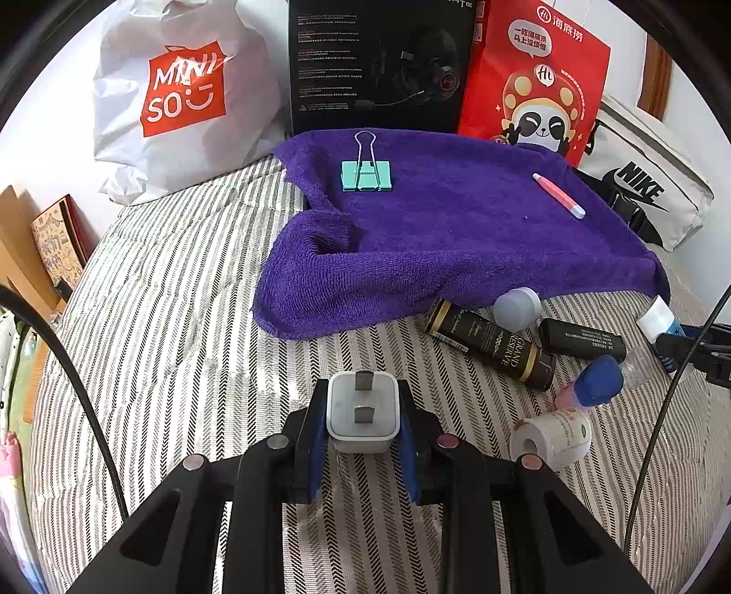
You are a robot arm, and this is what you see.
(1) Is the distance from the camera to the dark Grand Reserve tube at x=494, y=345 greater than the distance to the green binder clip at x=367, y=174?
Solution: no
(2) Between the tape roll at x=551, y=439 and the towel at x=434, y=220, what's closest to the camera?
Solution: That's the tape roll.
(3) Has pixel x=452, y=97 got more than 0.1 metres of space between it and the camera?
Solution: yes
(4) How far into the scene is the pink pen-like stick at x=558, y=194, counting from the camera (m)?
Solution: 0.248 metres from the camera.
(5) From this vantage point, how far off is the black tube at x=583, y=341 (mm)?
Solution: Roughly 133 millimetres.
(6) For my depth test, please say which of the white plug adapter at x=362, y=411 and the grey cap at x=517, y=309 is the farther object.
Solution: The more distant is the grey cap.
